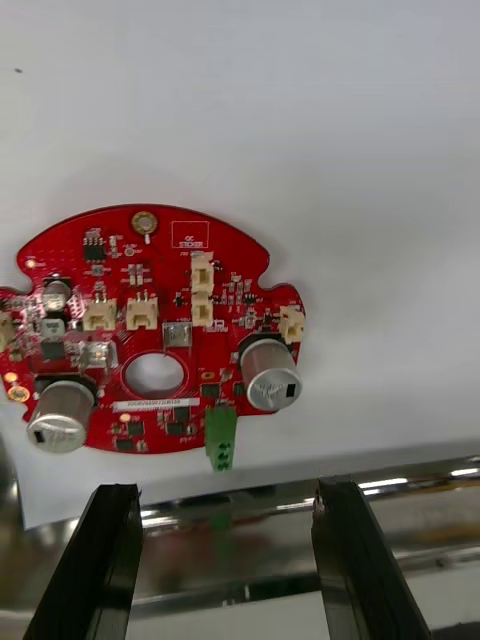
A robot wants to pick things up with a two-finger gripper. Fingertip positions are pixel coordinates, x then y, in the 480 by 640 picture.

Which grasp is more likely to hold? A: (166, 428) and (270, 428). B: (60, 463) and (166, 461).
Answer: A

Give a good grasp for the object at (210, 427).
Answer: [[172, 427], [262, 431]]

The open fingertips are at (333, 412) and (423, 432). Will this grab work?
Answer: No

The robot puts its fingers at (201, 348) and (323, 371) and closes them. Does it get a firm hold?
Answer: Yes

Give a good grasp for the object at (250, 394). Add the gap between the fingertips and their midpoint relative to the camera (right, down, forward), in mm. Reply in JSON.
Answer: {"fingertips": [[207, 339], [325, 357]], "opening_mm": 38, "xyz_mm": [12, 12, 118]}

